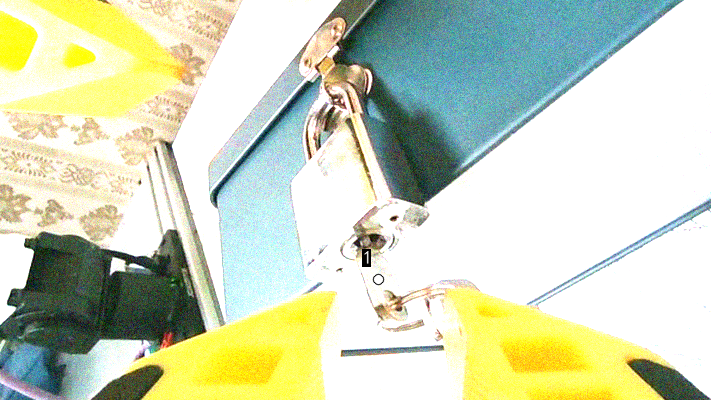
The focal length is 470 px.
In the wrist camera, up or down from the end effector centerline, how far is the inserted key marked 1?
5 millimeters up
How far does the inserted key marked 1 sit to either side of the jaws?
3 millimeters to the left
